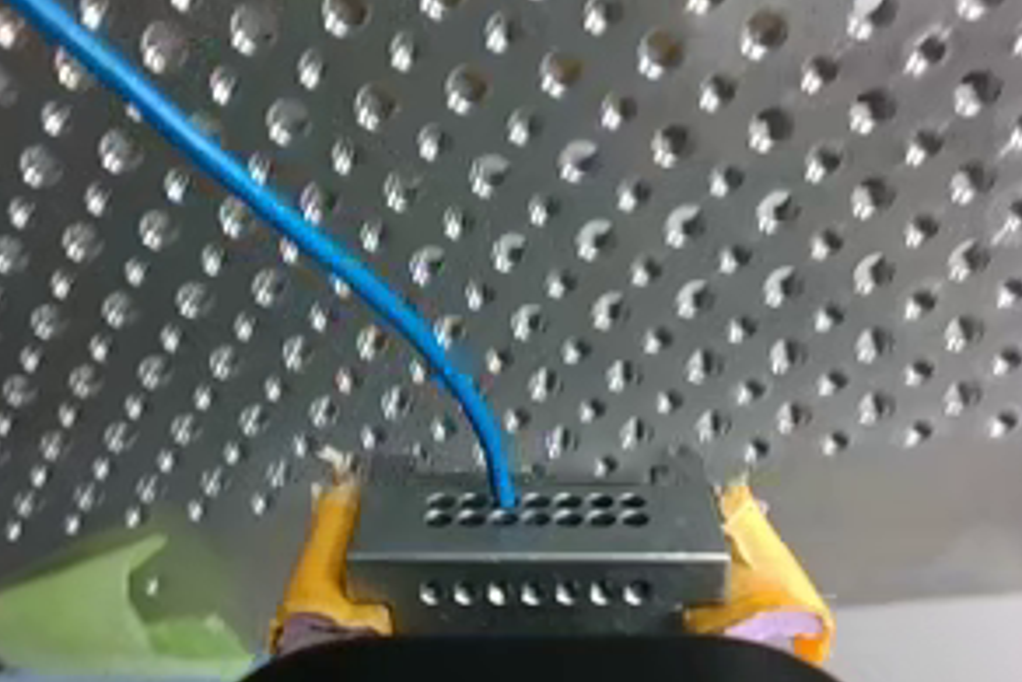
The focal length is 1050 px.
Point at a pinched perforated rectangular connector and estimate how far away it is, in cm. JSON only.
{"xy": [593, 561], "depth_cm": 12.1}
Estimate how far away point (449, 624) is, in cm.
12.5
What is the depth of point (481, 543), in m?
0.124
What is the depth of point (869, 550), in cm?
30.1
